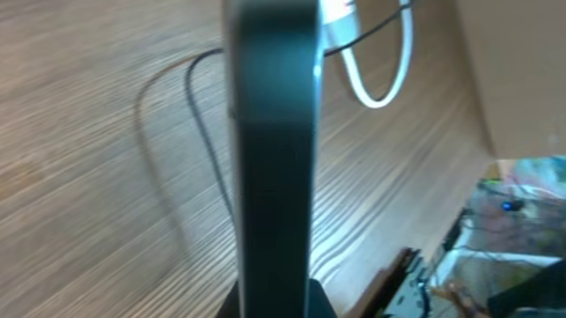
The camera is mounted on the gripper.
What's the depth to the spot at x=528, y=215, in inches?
94.5 inches
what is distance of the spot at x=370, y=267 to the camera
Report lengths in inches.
22.8 inches
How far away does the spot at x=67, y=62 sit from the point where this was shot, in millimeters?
318 millimeters
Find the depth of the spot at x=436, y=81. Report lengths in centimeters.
73.3 centimeters
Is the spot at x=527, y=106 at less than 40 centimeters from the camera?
no
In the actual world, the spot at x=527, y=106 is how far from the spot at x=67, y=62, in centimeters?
79.4 centimeters
